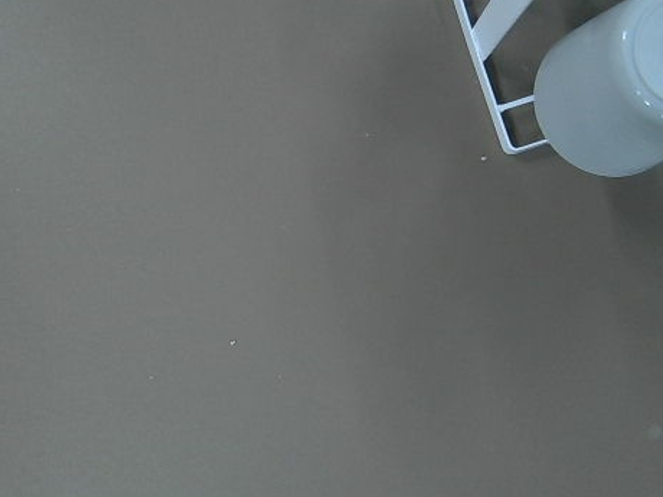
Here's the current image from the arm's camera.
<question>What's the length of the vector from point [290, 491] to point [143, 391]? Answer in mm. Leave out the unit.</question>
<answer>103</answer>
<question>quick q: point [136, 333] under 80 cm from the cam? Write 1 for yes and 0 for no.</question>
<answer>1</answer>
